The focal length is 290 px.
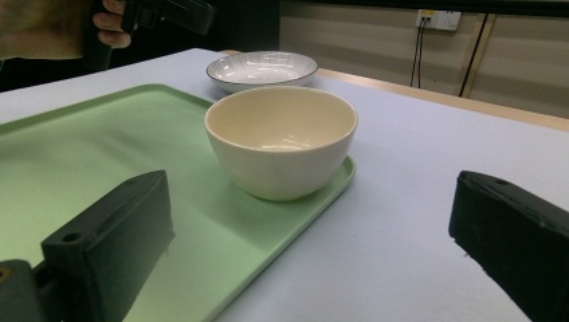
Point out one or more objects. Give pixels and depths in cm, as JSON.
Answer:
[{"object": "cream bowl", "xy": [281, 138], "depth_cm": 29.8}]

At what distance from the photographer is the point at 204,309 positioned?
6.67 inches

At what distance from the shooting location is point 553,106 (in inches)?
45.69

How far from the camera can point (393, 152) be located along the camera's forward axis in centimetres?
30.4

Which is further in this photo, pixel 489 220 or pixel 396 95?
pixel 396 95

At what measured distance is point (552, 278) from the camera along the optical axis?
0.06m

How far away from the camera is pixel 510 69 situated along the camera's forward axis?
3.958 ft

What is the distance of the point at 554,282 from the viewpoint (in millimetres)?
62

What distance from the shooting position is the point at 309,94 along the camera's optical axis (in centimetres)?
27.6

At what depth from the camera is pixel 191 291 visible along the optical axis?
178mm

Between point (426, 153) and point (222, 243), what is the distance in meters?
0.22

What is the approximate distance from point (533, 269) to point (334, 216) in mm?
167

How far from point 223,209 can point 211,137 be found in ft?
0.20

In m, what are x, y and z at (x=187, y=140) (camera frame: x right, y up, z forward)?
(-0.108, 0.024, 0.329)

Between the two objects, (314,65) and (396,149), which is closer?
(396,149)

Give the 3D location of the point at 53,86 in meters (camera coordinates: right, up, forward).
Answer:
(-0.394, 0.129, 0.494)

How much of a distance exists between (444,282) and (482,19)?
1.40 meters

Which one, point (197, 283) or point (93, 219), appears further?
point (197, 283)
